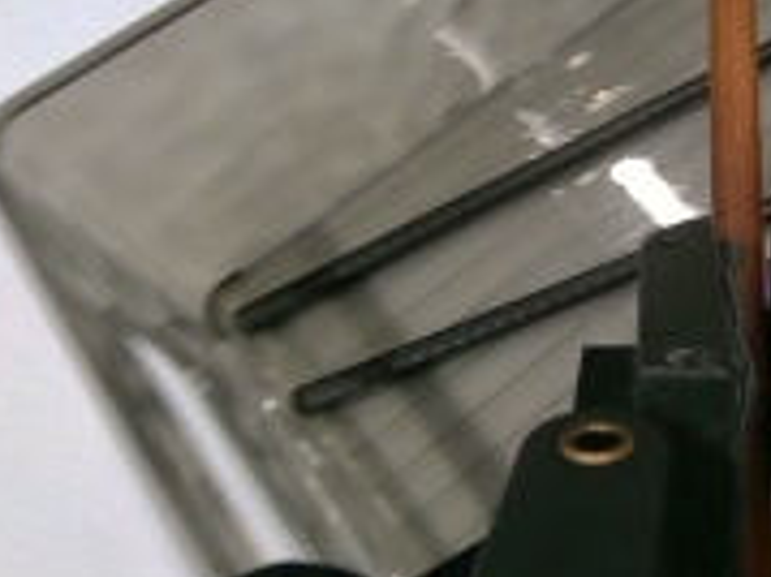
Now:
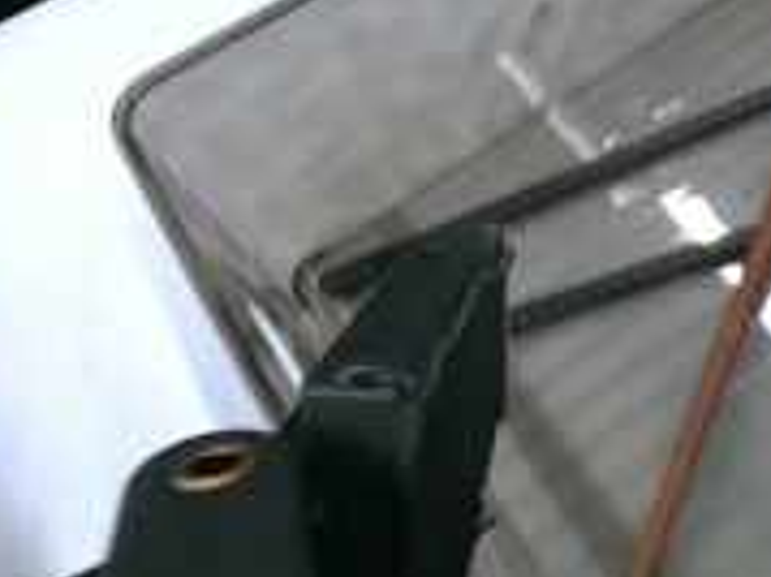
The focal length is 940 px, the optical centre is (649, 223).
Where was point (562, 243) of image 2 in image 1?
[499, 252]
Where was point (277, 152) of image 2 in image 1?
[176, 172]
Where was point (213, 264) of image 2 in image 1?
[94, 310]
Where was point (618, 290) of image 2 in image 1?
[561, 302]
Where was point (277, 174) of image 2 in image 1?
[178, 195]
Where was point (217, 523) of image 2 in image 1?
on the gripper
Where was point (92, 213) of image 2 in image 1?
out of view
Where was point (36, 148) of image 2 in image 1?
out of view
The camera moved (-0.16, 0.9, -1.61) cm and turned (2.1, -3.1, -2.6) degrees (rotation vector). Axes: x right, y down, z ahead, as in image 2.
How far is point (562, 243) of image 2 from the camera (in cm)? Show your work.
In image 1: (499, 252)
Lens distortion: small
Corrected for the turn = (499, 252) rotated by (-2.1, 3.1, 2.6) degrees = (549, 281)
Disparity in y = 281 - 243 = 38 px
Pixels from centre = 281 - 223 = 58 px
Depth = (focal length × move down - pixels from centre × move ahead) / disparity = (940 × 0.9 - 58 × (-1.61)) / 38 = (846 - (-93.38)) / 38 = 939.38 / 38 = 24.7 cm
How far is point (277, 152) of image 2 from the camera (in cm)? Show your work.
In image 1: (176, 172)
Lens distortion: small
Corrected for the turn = (176, 172) rotated by (-2.1, 3.1, 2.6) degrees = (241, 188)
Disparity in x = 241 - 277 = -36 px
Pixels from centre = 241 - 649 = -408 px
Depth = (focal length × move right - pixels from centre × move ahead) / disparity = (940 × (-0.16) - (-408) × (-1.61)) / (-36) = (-150.4 - 656.88) / (-36) = -807.28 / (-36) = 22.4 cm
